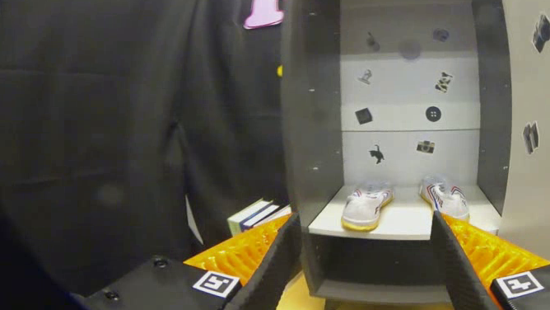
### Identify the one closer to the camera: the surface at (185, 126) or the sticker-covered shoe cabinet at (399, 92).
The sticker-covered shoe cabinet at (399, 92) is nearer the lens.

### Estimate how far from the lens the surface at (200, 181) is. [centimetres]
Its depth is about 98.1 cm.

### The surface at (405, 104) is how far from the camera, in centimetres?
That's 57.6 cm.

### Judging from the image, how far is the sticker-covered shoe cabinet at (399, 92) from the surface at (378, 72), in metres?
Looks like 0.081 m.

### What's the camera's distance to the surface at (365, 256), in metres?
0.610 m from the camera.

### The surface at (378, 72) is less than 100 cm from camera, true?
yep

